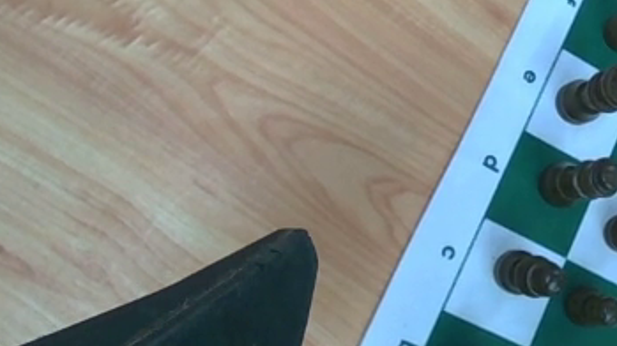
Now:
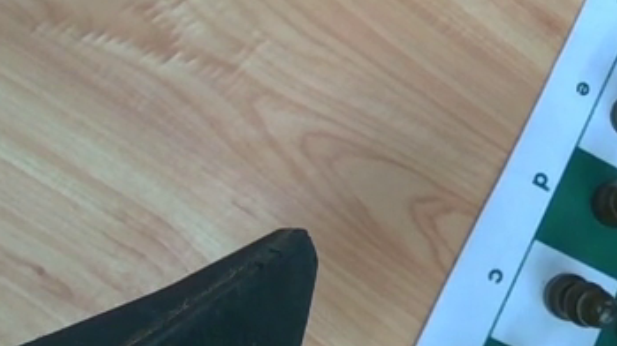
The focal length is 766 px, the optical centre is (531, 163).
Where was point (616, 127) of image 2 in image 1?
[560, 113]
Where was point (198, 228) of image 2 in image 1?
[159, 207]
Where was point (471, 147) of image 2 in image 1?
[424, 130]
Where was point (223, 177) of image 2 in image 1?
[184, 157]
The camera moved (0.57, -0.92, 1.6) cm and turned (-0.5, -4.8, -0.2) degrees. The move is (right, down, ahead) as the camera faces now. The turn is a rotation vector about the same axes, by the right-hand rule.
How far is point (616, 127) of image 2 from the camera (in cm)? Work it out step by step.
Same point in image 1: (560, 113)
Lens distortion: small
Corrected for the turn = (560, 113) rotated by (0.5, 4.8, 0.2) degrees = (625, 106)
Disparity in y = 106 - 127 = -21 px
Pixels from centre = 106 - 163 = -57 px
Depth = (focal length · move down - pixels from centre · move ahead) / disparity = (766 · (-0.92) - (-57) · 1.6) / (-21) = (-704.72 - (-91.2)) / (-21) = -613.52 / (-21) = 29.2 cm
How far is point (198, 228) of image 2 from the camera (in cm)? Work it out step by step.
Same point in image 1: (159, 207)
Lens distortion: small
Corrected for the turn = (159, 207) rotated by (0.5, 4.8, 0.2) degrees = (235, 198)
Disparity in x = 235 - 198 = 37 px
Pixels from centre = 235 - 531 = -296 px
Depth = (focal length · move right - pixels from centre · move ahead) / disparity = (766 · 0.57 - (-296) · 1.6) / 37 = (436.62 - (-473.6)) / 37 = 910.22 / 37 = 24.6 cm
